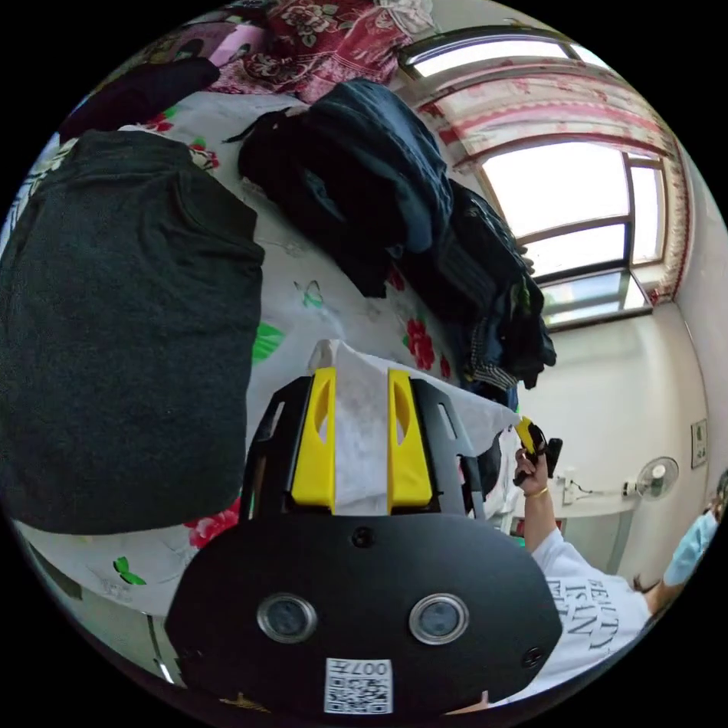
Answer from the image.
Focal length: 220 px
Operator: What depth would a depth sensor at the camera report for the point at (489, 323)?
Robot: 56.4 centimetres
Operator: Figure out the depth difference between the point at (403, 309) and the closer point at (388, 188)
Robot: 26.1 centimetres
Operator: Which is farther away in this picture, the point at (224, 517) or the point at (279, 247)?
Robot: The point at (279, 247)
